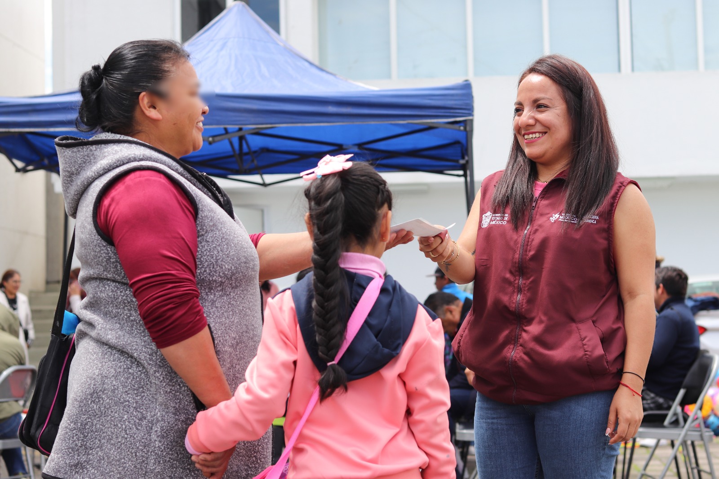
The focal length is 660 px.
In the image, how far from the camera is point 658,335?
4406mm

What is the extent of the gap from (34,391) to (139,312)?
447 millimetres

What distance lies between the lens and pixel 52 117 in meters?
4.23

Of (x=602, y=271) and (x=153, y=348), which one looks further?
(x=602, y=271)

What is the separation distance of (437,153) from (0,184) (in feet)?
32.3

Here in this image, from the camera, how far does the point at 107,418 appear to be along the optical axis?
4.78 feet

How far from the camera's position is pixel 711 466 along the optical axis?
4.21 meters

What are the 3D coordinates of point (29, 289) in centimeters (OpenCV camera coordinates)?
(-647, 98, 1288)

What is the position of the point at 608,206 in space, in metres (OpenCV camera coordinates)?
(0.69, -0.09, 1.81)

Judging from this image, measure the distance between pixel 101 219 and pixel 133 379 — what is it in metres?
0.37

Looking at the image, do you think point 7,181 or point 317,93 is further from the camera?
point 7,181

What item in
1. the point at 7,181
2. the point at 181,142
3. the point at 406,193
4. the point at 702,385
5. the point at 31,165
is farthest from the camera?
the point at 7,181

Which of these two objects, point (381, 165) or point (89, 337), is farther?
point (381, 165)

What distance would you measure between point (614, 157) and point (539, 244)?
352 millimetres

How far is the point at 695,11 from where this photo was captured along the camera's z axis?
10.5 metres

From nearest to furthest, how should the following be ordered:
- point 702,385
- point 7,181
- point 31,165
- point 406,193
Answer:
1. point 702,385
2. point 31,165
3. point 406,193
4. point 7,181

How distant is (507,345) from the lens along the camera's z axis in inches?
73.2

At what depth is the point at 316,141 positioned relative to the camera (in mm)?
5746

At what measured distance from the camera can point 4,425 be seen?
3.99 meters

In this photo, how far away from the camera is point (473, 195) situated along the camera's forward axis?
184 inches

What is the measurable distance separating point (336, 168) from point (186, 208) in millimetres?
363

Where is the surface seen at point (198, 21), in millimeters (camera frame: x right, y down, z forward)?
(-2667, -3623, 10891)

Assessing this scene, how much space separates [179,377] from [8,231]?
1272 centimetres
